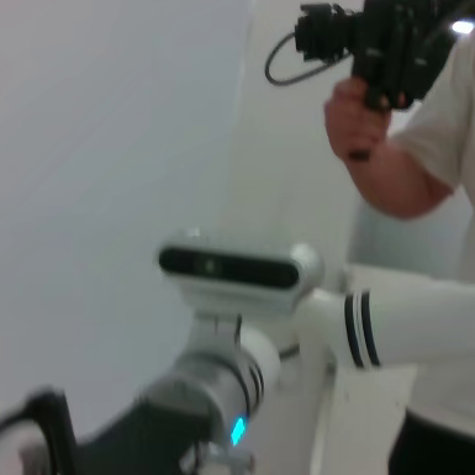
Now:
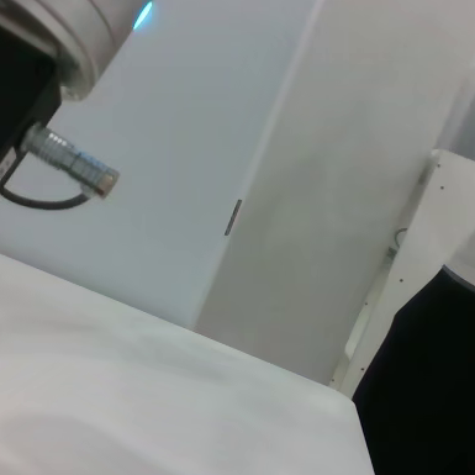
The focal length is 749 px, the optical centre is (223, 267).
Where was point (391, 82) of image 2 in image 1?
[290, 213]
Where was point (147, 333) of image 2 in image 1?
out of view
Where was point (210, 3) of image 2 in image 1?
[117, 224]
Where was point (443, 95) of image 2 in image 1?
[340, 215]
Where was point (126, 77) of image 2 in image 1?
[48, 311]
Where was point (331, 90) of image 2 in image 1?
[236, 233]
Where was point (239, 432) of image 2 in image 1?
out of view
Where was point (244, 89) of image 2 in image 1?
[169, 296]
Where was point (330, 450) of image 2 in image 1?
out of view
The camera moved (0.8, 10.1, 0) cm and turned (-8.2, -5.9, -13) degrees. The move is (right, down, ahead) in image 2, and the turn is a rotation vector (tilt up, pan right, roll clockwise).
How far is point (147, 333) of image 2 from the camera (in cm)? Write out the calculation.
Match in image 1: out of view, so can't triangulate
Depth by eye ≈ 75.4 cm
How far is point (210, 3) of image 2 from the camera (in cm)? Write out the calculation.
Match in image 1: (117, 224)
Lens distortion: small
With the camera's turn undone = (117, 224) rotated by (8.2, 5.9, 13) degrees = (218, 102)
Parallax in y = 102 − 3 = 99 px
Pixels from centre = 102 − 267 = -165 px
Depth = (focal length × move down − pixels from centre × move ahead) / parallax = (749 × 10.1 − (-165) × 0) / 99 = (7564.9 − 0) / 99 = 7564.9 / 99 = 76.4 cm
